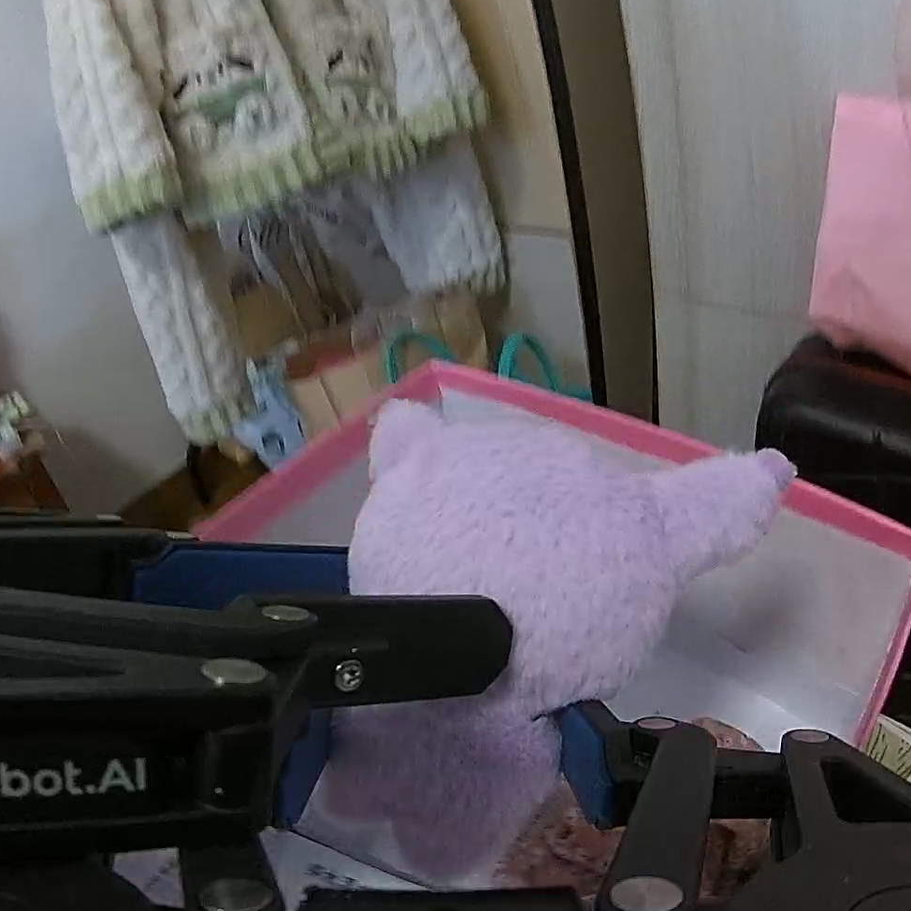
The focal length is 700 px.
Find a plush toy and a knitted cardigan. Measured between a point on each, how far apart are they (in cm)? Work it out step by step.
Plush toy: pixel (550, 549), depth ~ 12.5 cm
Knitted cardigan: pixel (260, 63), depth ~ 65.3 cm
Difference across the image ~ 59.6 cm
Depth difference = 65.3 - 12.5 = 52.8 cm
Total distance = sqrt(difference across the image**2 + depth difference**2) = sqrt(59.6**2 + 52.8**2) = 79.6 cm
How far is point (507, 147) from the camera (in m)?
0.94
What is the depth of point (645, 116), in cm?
69.0
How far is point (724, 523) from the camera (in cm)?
13.5
